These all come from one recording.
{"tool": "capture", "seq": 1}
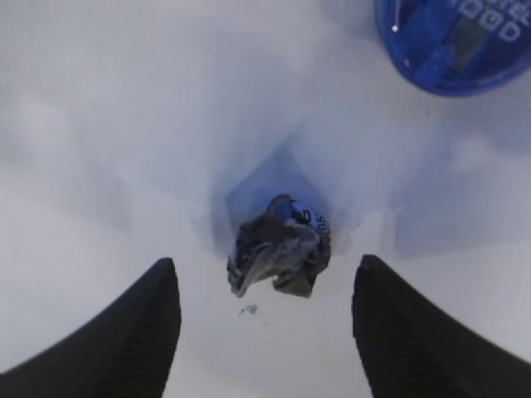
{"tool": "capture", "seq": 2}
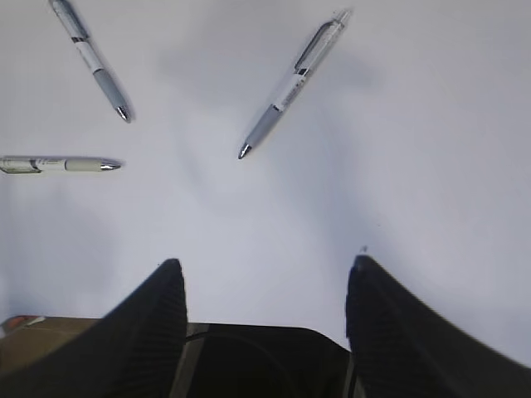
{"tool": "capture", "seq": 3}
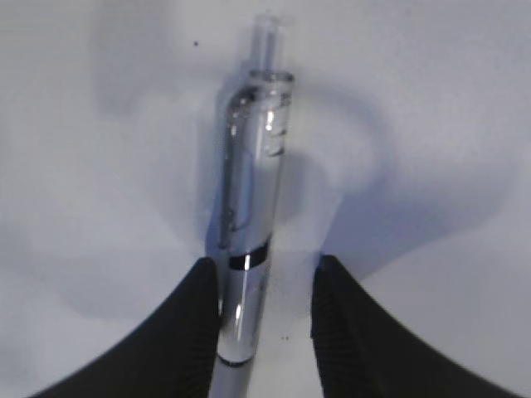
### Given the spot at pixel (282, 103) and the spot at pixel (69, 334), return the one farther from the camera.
the spot at pixel (69, 334)

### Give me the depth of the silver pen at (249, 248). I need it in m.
0.107 m

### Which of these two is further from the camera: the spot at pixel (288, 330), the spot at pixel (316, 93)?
the spot at pixel (288, 330)

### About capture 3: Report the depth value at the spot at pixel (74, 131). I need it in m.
0.110 m

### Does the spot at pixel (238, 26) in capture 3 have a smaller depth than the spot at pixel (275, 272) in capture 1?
yep

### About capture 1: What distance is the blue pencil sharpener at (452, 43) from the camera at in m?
0.079 m

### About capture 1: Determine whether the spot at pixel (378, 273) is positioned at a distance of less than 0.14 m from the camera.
yep

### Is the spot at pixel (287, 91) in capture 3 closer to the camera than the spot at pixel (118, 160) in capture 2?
yep

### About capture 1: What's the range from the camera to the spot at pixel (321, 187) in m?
0.123 m

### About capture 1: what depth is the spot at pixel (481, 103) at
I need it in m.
0.103 m

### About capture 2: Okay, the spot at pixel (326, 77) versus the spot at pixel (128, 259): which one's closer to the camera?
the spot at pixel (326, 77)

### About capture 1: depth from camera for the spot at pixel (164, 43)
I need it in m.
0.106 m

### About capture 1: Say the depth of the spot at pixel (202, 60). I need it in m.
0.106 m

